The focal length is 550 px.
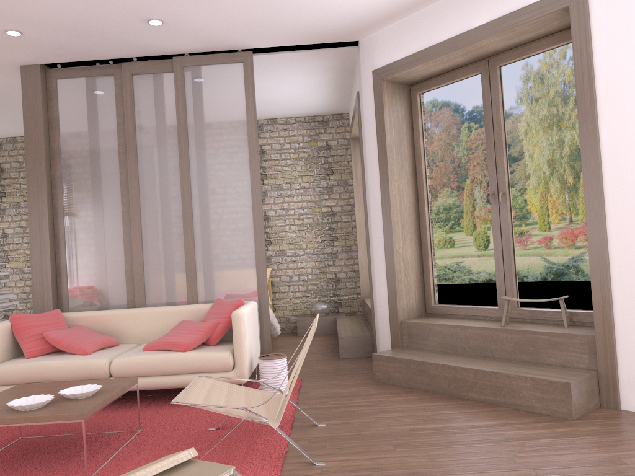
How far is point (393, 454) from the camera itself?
3.12 metres

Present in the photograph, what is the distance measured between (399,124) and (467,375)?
2455 mm

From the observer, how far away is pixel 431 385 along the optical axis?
438 cm

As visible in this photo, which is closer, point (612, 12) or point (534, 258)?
point (612, 12)

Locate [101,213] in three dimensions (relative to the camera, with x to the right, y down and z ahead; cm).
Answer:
(-219, -25, 558)

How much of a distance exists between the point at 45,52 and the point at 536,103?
14.7 feet

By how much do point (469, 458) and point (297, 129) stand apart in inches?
241

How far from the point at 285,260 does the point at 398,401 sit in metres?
4.34

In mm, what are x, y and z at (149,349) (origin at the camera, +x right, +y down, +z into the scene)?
(-1403, 931, 4599)

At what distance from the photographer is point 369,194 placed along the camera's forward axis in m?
5.43

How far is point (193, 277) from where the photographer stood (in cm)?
544

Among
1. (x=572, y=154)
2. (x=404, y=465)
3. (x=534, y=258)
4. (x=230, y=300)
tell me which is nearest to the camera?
(x=404, y=465)

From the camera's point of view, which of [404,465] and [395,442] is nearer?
[404,465]

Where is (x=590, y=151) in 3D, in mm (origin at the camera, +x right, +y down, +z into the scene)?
(1846, -585, 3717)

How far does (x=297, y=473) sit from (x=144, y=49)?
4.19 metres

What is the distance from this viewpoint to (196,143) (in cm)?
548

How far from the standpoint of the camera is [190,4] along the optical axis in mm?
4436

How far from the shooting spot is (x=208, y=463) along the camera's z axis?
2188mm

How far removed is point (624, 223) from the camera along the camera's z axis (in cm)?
359

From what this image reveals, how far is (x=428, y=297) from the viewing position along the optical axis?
5.33m

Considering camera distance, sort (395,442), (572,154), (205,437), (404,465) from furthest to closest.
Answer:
(572,154)
(205,437)
(395,442)
(404,465)

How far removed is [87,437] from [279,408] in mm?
1522

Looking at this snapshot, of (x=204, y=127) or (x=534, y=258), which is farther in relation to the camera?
(x=204, y=127)
